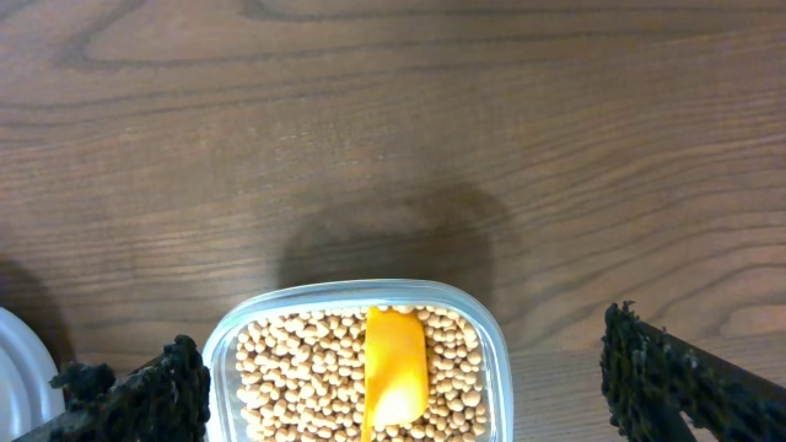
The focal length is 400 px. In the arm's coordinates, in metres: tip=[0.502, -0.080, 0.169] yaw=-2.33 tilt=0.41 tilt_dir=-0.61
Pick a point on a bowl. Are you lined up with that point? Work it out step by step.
Bowl: pixel (377, 292)
Going straight down, the gripper lands at: (404, 281)
Gap right in the picture ≈ -0.014 m
Gap up in the picture ≈ -0.006 m
Picture right, in the arm's axes = (cos(yaw), sin(yaw)) = (cos(-2.33), sin(-2.33)) = (-0.688, -0.725)
Picture up, in the arm's axes = (-sin(yaw), cos(yaw)) = (0.725, -0.688)
Move = gap right · picture right + gap up · picture up = -0.014 · (-0.688, -0.725) + (-0.006) · (0.725, -0.688) = (0.005, 0.014) m
Goal = tip + move = (0.502, -0.080) + (0.005, 0.014) = (0.507, -0.066) m
Length of the move = √(0.005² + 0.014²) = 0.015 m
Lined up (within 0.02 m)? 0.015 < 0.02, so yes
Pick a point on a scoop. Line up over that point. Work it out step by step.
Scoop: pixel (397, 370)
Going straight down, the gripper lands at: (404, 281)
Gap right in the picture ≈ -0.003 m
Gap up in the picture ≈ -0.046 m
Picture right, in the arm's axes = (cos(yaw), sin(yaw)) = (cos(-2.33), sin(-2.33)) = (-0.688, -0.725)
Picture up, in the arm's axes = (-sin(yaw), cos(yaw)) = (0.725, -0.688)
Move = gap right · picture right + gap up · picture up = -0.003 · (-0.688, -0.725) + (-0.046) · (0.725, -0.688) = (-0.031, 0.034) m
Goal = tip + move = (0.502, -0.080) + (-0.031, 0.034) = (0.471, -0.046) m
Length of the move = √((-0.031)² + 0.034²) = 0.046 m
Lined up before moving (within 0.02 m)? 0.046 ≥ 0.02, so no
